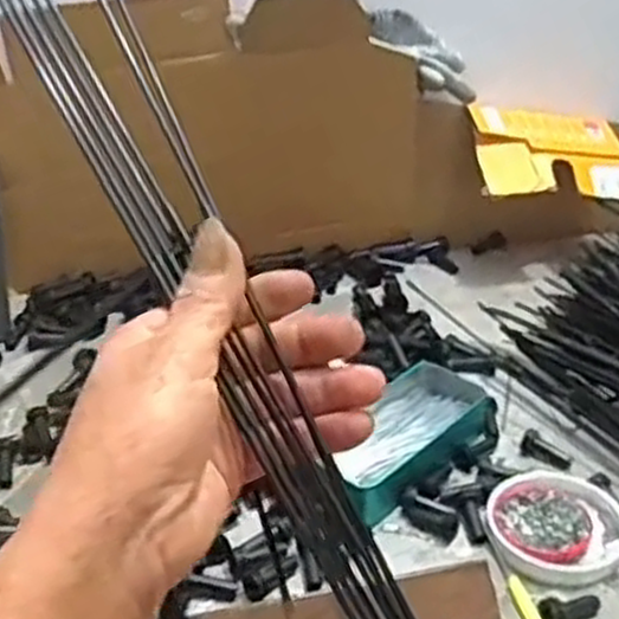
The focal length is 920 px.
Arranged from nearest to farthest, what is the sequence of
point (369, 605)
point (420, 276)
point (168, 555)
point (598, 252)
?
point (168, 555), point (369, 605), point (598, 252), point (420, 276)

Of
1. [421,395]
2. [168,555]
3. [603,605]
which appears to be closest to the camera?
[168,555]

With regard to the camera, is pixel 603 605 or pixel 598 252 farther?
pixel 598 252

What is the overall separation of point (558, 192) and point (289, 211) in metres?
0.346

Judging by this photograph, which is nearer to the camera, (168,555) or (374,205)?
(168,555)

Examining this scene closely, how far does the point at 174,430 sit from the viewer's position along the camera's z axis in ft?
0.960

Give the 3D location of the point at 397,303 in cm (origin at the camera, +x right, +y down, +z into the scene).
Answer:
(8.4, -0.6, 87.7)

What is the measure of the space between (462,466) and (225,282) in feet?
1.289

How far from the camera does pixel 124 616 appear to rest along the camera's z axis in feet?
0.924

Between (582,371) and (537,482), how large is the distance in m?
0.142

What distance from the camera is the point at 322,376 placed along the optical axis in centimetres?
35.8

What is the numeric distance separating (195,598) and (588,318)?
0.413 metres

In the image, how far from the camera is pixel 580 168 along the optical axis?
0.924m

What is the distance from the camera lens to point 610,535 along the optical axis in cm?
62.5

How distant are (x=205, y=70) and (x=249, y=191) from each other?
0.584 ft

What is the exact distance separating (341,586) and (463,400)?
0.413 m

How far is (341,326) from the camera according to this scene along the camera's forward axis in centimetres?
35.8

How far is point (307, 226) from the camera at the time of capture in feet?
3.710

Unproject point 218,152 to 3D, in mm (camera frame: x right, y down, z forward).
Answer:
(-109, -188, 1091)

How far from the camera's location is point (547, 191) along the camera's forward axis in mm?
887

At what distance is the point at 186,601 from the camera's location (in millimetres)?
568

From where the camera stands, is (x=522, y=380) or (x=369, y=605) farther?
(x=522, y=380)

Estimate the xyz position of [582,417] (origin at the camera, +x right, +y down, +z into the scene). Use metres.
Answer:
(0.214, 0.084, 0.723)
